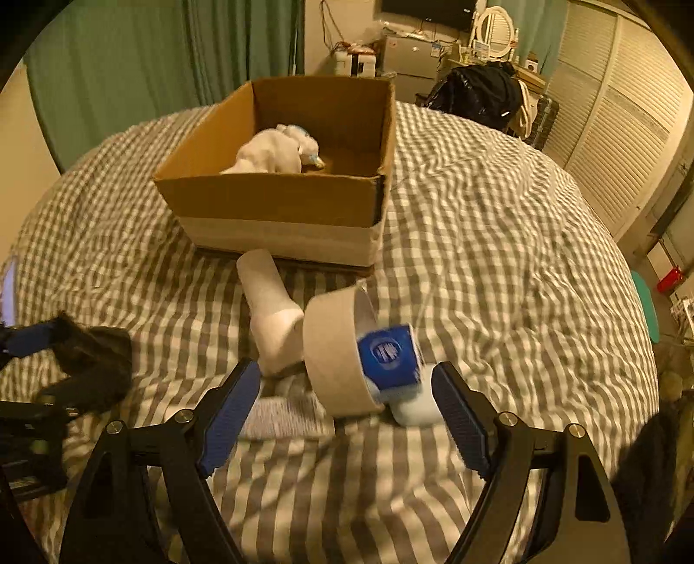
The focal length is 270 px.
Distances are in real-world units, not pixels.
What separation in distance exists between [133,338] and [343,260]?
0.211m

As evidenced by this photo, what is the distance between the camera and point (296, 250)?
210mm

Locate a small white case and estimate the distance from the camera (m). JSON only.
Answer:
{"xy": [414, 408], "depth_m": 0.158}

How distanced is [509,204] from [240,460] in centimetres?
39.9

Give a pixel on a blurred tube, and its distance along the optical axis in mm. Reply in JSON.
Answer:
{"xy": [282, 419], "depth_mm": 148}

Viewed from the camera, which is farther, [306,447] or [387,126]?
[387,126]

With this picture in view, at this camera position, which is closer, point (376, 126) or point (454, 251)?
point (454, 251)

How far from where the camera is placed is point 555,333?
226 millimetres

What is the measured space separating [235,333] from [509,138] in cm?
63.8

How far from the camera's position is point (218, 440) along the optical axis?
69 mm

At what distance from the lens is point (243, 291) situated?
22.3cm

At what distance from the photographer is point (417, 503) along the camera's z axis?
0.117 metres

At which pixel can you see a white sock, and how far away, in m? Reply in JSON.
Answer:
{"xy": [271, 316], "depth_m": 0.181}

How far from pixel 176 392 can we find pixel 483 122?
1412 millimetres

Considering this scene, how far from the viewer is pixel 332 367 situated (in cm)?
13.3

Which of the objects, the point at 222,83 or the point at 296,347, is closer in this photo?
the point at 296,347

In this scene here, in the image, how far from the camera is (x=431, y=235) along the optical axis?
0.835 ft

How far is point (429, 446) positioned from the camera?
0.460ft

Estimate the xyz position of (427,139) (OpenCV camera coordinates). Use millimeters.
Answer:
(134, -251, 380)

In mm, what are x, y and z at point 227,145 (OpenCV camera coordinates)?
(-136, -166, 251)
